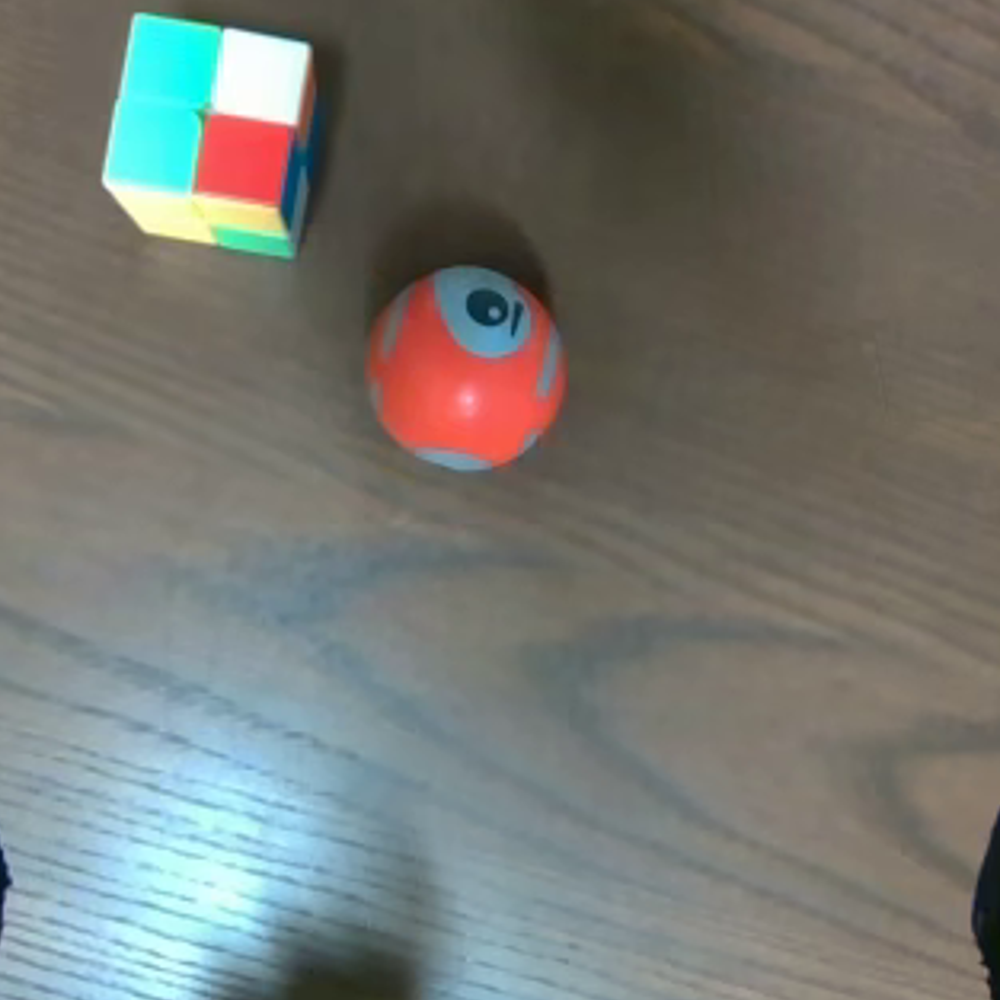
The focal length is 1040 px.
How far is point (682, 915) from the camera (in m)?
0.338
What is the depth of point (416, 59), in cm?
34.2
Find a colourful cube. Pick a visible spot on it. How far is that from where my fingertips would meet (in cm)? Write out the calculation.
Where the fingertips would meet: at (463, 854), depth: about 9.5 cm
Colourful cube: at (215, 119), depth: about 28.5 cm
Forward = object depth - fingertip depth = 28.5 - 9.5 = 19.0 cm
Right of the fingertips: about -7.0 cm
Down from the fingertips: about -13.5 cm
Distance = sqrt(forward^2 + right^2 + down^2) = sqrt(19.0^2 + (-7.0)^2 + (-13.5)^2) = 24.3 cm
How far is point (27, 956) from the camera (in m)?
0.319
